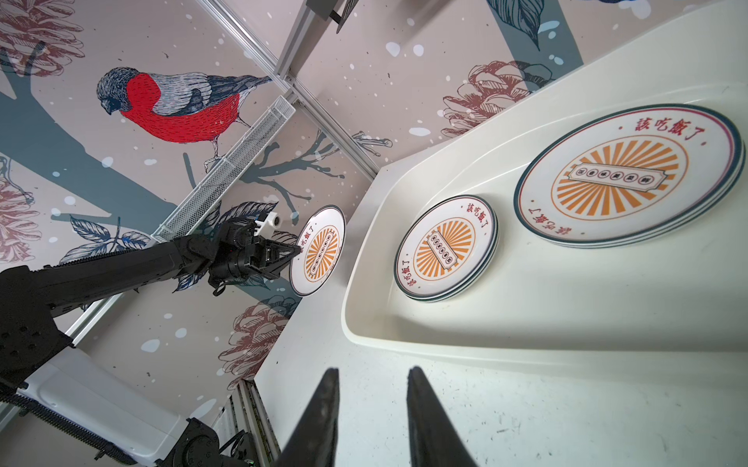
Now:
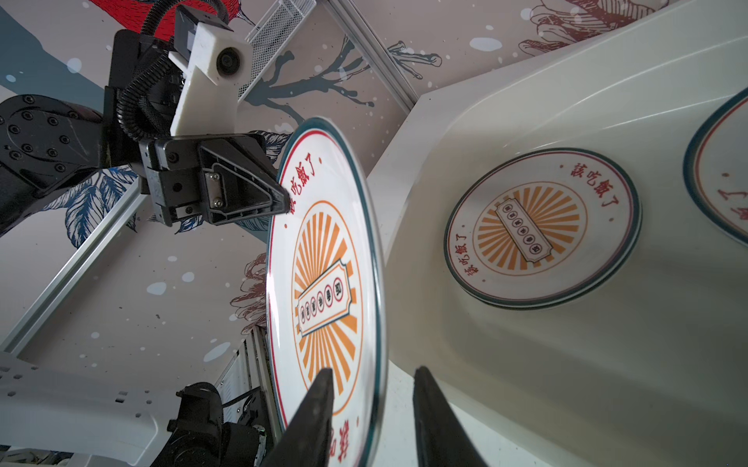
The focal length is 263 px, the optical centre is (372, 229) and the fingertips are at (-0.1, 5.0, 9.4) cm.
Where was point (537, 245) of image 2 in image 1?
[449, 258]
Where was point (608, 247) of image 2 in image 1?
[483, 250]
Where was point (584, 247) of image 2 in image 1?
[473, 253]
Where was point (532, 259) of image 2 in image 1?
[447, 267]
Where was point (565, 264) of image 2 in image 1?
[463, 266]
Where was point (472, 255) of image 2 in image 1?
[412, 273]
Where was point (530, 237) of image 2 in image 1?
[445, 254]
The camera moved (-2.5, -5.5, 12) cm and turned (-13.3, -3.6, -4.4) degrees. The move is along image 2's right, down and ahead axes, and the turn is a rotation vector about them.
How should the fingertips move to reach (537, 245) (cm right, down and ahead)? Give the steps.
Same point in image 1: (449, 258)
Lens distortion: small
With the camera's turn undone = (449, 258) rotated by (13.3, 3.6, 4.4) degrees = (467, 203)
Shift in x = 467 - 537 = -70 px
Pixels from centre = 467 - 372 = 95 px
Depth = (focal length * move right - pixels from centre * move ahead) / shift = (263 * (-2.5) - 95 * 12) / (-70) = (-657.5 - 1140) / (-70) = -1797.5 / (-70) = 25.7 cm
Right of the camera = (x - centre x) * depth / focal length = (537 - 372) * 25.7 / 263 = 16.1 cm
Down from the camera = (y - centre y) * depth / focal length = (245 - 229) * 25.7 / 263 = 1.6 cm
Offset = (right, down, depth) - fingertips = (16.1, 1.6, 25.7) - (-0.1, 5.0, 9.4) = (16.2, -3.4, 16.3) cm
Between the fingers? no
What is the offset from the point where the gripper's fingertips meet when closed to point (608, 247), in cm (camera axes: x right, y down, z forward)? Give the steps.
Same point in image 1: (483, 250)
Lens distortion: small
With the camera's turn undone = (483, 250) rotated by (13.3, 3.6, 4.4) degrees = (504, 198)
Shift in x = 504 - 608 = -104 px
Pixels from centre = 504 - 372 = 132 px
Depth = (focal length * move right - pixels from centre * move ahead) / shift = (263 * (-2.5) - 132 * 12) / (-104) = (-657.5 - 1584) / (-104) = -2241.5 / (-104) = 21.6 cm
Right of the camera = (x - centre x) * depth / focal length = (608 - 372) * 21.6 / 263 = 19.4 cm
Down from the camera = (y - centre y) * depth / focal length = (247 - 229) * 21.6 / 263 = 1.5 cm
Offset = (right, down, depth) - fingertips = (19.4, 1.5, 21.6) - (-0.1, 5.0, 9.4) = (19.5, -3.5, 12.2) cm
Between the fingers? no
